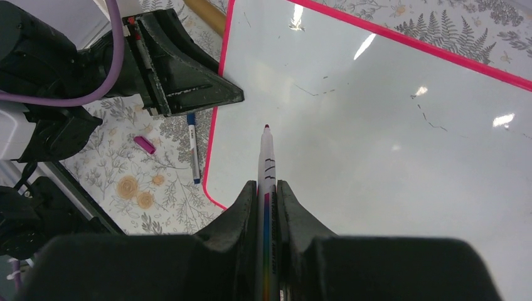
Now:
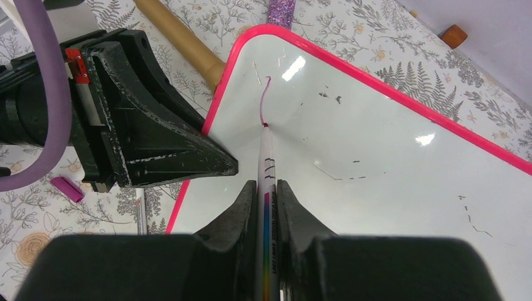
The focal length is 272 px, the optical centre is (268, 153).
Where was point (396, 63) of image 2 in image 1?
[417, 15]
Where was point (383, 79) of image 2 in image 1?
[403, 32]
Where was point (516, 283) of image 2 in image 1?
[483, 175]
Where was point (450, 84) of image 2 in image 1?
[480, 27]
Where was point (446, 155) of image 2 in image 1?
[394, 61]
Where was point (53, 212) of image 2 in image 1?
[137, 161]
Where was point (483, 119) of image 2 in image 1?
[521, 58]
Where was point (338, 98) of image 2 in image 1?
[306, 30]
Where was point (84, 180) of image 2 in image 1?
[147, 111]
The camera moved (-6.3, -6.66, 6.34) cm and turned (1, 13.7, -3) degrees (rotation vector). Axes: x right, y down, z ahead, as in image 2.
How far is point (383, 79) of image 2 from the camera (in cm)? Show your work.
Same point in image 1: (403, 32)
Lens distortion: small
Corrected for the turn = (403, 32) rotated by (-1, -13.7, 3) degrees = (334, 52)
Disparity in x = 334 - 383 = -49 px
Pixels from centre = 334 - 268 = 66 px
Depth = (focal length · move right - pixels from centre · move ahead) / disparity = (272 · (-6.3) - 66 · 6.34) / (-49) = (-1713.6 - 418.44) / (-49) = -2132.04 / (-49) = 43.5 cm
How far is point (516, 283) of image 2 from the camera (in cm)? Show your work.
Same point in image 1: (483, 175)
Lens distortion: small
Corrected for the turn = (483, 175) rotated by (-1, -13.7, 3) degrees = (392, 185)
Disparity in x = 392 - 516 = -124 px
Pixels from centre = 392 - 268 = 124 px
Depth = (focal length · move right - pixels from centre · move ahead) / disparity = (272 · (-6.3) - 124 · 6.34) / (-124) = (-1713.6 - 786.16) / (-124) = -2499.76 / (-124) = 20.2 cm
